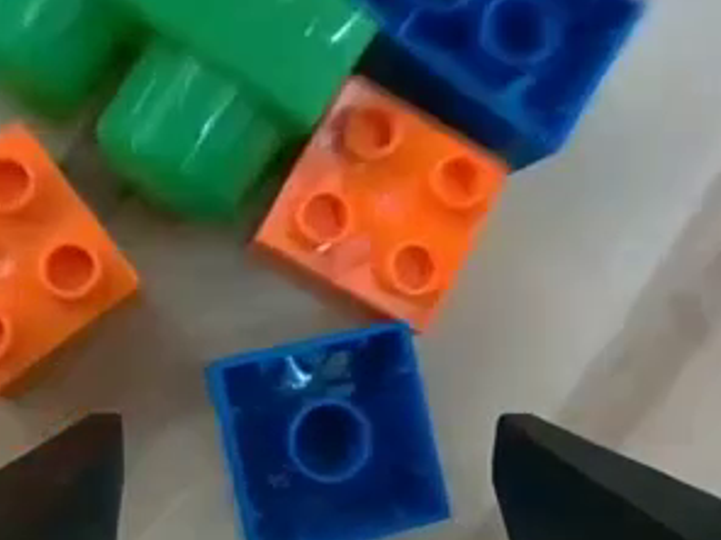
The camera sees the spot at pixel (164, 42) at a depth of 11.7 cm.
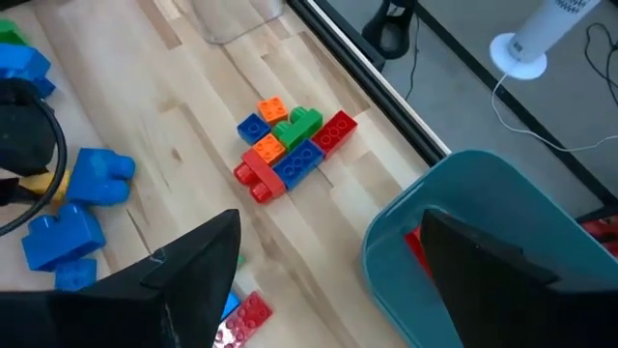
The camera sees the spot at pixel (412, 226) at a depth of 39.4 cm.
